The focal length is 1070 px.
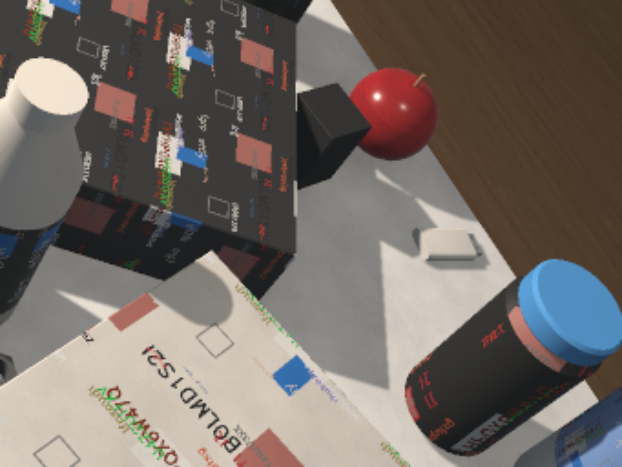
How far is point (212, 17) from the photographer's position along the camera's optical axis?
0.660 m

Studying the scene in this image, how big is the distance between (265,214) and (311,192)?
0.118 meters

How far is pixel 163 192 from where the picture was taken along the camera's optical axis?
55.3 centimetres

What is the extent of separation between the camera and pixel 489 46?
96.07 inches

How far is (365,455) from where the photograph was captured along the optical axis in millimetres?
467

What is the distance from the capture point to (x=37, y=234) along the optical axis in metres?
0.460

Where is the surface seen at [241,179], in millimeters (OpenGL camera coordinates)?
(-38, 29, -588)

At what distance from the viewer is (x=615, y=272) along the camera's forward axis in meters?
2.163

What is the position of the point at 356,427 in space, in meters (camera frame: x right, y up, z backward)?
(0.020, -0.086, -0.474)

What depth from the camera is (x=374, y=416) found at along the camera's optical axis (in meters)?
0.609

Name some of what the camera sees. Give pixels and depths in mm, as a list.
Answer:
- block (325, 132): 653 mm
- plug (445, 245): 718 mm

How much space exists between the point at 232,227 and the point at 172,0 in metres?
0.168

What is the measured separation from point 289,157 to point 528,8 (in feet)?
7.013

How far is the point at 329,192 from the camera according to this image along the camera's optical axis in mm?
704
